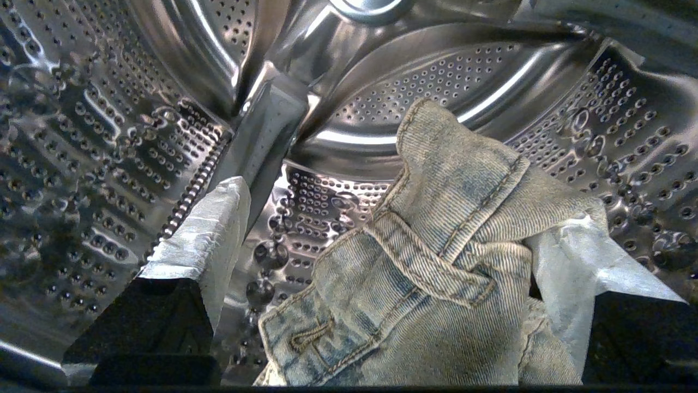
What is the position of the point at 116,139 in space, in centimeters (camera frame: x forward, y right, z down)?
(34.1, -22.7, -5.3)

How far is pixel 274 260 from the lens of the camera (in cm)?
39.4

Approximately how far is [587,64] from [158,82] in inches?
20.52

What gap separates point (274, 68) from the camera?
1.684ft

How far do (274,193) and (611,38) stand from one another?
0.441 metres

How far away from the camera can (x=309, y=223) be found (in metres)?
0.456

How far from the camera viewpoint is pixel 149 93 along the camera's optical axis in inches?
16.11

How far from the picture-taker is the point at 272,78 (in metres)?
0.511

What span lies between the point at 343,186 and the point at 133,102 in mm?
284

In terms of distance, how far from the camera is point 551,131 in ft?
1.401

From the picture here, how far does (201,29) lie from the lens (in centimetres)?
46.4

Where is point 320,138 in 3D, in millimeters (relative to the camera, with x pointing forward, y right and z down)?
(562, -46, -89)

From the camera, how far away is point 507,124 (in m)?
0.490

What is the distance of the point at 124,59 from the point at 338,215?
308 millimetres

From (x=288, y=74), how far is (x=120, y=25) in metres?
0.211

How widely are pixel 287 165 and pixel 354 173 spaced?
10.2 centimetres

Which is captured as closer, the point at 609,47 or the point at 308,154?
the point at 609,47

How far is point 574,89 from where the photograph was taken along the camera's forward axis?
422 mm

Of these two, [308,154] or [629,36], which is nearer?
[629,36]

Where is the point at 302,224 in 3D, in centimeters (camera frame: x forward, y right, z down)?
(45.2, -6.0, 3.8)
